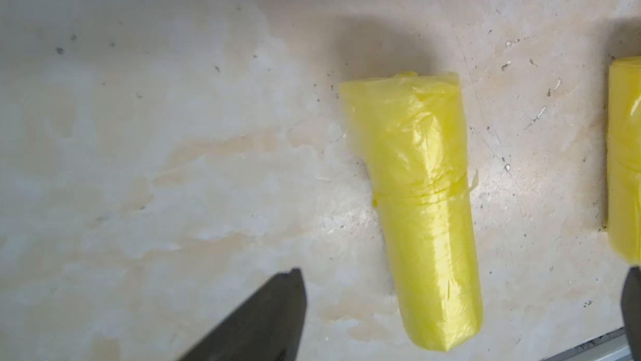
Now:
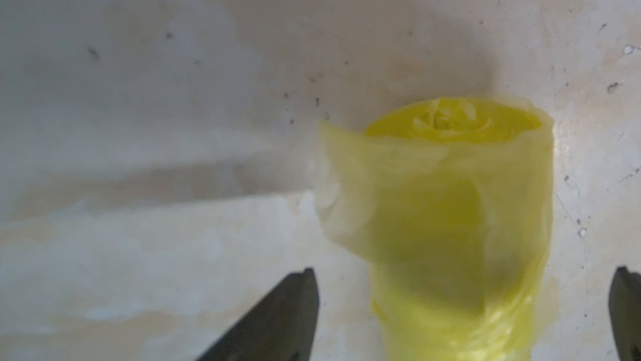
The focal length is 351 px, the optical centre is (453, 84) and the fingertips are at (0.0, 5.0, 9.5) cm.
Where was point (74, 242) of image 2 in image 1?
[197, 184]
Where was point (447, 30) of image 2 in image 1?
[400, 41]
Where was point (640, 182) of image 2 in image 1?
[538, 128]
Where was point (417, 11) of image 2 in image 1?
[382, 32]
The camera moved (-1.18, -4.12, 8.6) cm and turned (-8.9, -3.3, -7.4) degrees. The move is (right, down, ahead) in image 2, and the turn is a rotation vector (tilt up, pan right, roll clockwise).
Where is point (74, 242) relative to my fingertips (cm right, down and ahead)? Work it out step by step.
Same point in image 1: (197, 184)
Lens distortion: small
Without the rotation = (197, 184) rotated by (8.9, 3.3, 7.4) degrees = (226, 94)
Parallax in x = 226 - 74 = 152 px
Pixels from centre = 226 - 453 = -227 px
Depth = (focal length * move right - pixels from centre * move ahead) / parallax = (351 * (-1.18) - (-227) * 8.6) / 152 = (-414.18 - (-1952.2)) / 152 = 1538.02 / 152 = 10.1 cm
Right of the camera ≈ -11.0 cm
Down from the camera ≈ 4.2 cm
From the fingertips = (right, down, depth) - fingertips = (-11.0, 4.2, 10.1) - (0.0, 5.0, 9.5) = (-11.0, -0.8, 0.6) cm
Would the fingertips close on that exact spot? no
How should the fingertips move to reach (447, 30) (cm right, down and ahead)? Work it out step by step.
Same point in image 1: (400, 41)
Lens distortion: small
Without the rotation = (400, 41) rotated by (8.9, 3.3, 7.4) degrees = (429, -21)
Parallax in y = -21 - 30 = -51 px
Pixels from centre = -21 - 84 = -105 px
Depth = (focal length * move down - pixels from centre * move ahead) / parallax = (351 * (-4.12) - (-105) * 8.6) / (-51) = (-1446.12 - (-903)) / (-51) = -543.12 / (-51) = 10.6 cm
Right of the camera = (x - centre x) * depth / focal length = (447 - 453) * 10.6 / 351 = -0.2 cm
Down from the camera = (y - centre y) * depth / focal length = (30 - 84) * 10.6 / 351 = -1.6 cm
From the fingertips = (right, down, depth) - fingertips = (-0.2, -1.6, 10.6) - (0.0, 5.0, 9.5) = (-0.2, -6.6, 1.1) cm
Would the fingertips close on that exact spot? no
